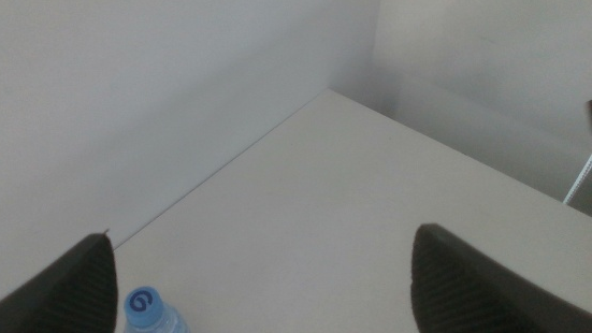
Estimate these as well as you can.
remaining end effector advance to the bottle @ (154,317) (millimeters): 237
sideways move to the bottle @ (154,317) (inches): left: 3
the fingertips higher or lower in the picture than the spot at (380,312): higher
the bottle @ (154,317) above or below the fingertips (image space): below
